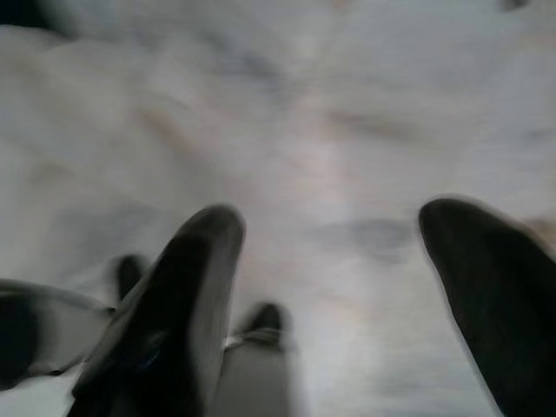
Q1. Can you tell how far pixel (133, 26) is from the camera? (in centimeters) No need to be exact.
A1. Around 69 cm.

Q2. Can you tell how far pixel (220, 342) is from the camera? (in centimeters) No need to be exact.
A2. Around 8 cm.

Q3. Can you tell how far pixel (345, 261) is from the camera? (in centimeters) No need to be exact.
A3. Around 64 cm.

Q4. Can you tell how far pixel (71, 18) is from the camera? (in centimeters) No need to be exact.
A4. Around 70 cm.

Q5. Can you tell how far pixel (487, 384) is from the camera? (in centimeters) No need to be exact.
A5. Around 7 cm.

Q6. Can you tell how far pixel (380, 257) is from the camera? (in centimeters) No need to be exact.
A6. Around 64 cm.

